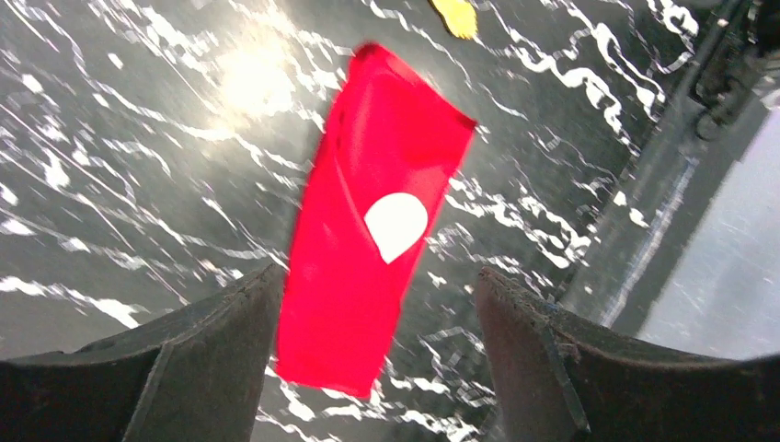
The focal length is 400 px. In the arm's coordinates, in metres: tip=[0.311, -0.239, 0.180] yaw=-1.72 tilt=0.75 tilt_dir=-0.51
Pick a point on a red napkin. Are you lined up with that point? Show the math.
Red napkin: at (394, 145)
Where the gripper would land if lowered vertically: (315, 212)
Error right in the image ~ 0.057 m
Error up in the image ~ 0.048 m
Image right, in the arm's axes = (cos(yaw), sin(yaw)) = (cos(-1.72), sin(-1.72)) = (-0.149, -0.989)
Image up, in the arm's axes = (-sin(yaw), cos(yaw)) = (0.989, -0.149)
Move = error right * image right + error up * image up = 0.057 * (-0.149, -0.989) + 0.048 * (0.989, -0.149) = (0.039, -0.064) m
New position = tip + move = (0.311, -0.239) + (0.039, -0.064) = (0.350, -0.303) m
Distance to move = sqrt(0.039**2 + (-0.064)**2) = 0.075 m
Lined up (within 0.02 m)? 0.075 >= 0.02, so no
